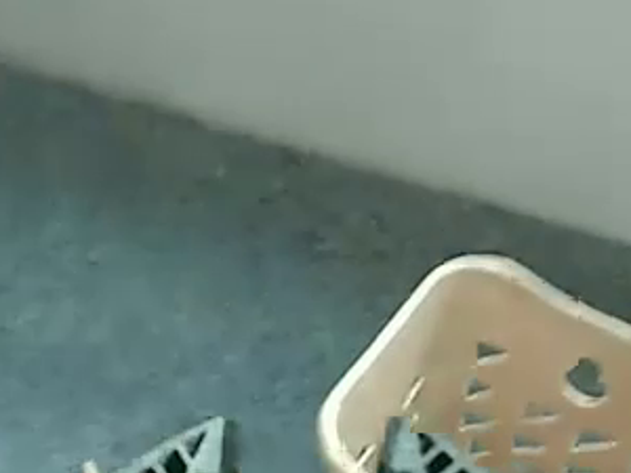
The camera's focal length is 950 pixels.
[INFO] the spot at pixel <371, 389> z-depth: 218 mm.
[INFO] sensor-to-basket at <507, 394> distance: 260 mm.
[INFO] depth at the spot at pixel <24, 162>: 515 mm.
